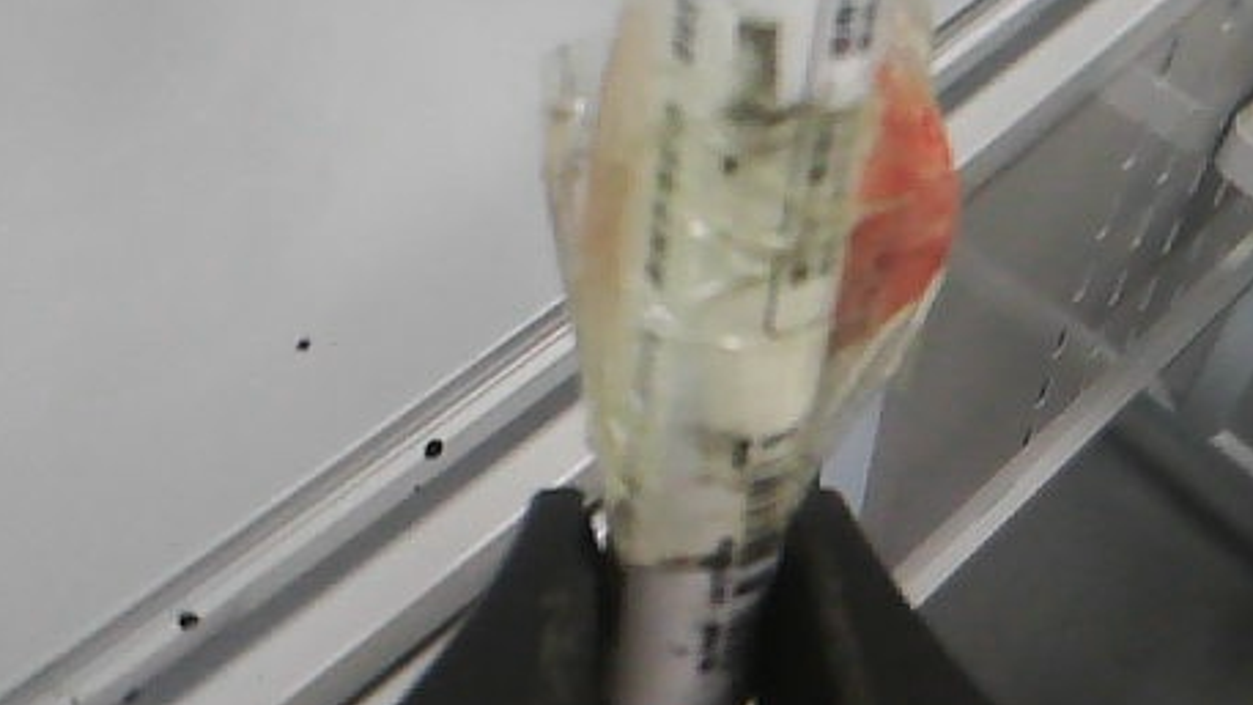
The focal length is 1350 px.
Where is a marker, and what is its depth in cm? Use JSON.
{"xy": [755, 234], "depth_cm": 9.5}
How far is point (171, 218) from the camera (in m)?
0.175
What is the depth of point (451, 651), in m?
0.085
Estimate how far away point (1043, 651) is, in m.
0.977
